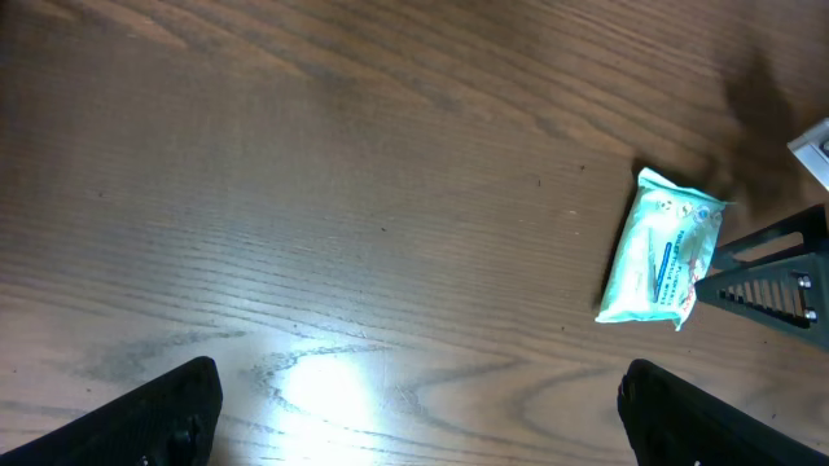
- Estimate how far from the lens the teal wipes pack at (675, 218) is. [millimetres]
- About 341 millimetres.
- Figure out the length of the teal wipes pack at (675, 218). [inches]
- About 4.5 inches.
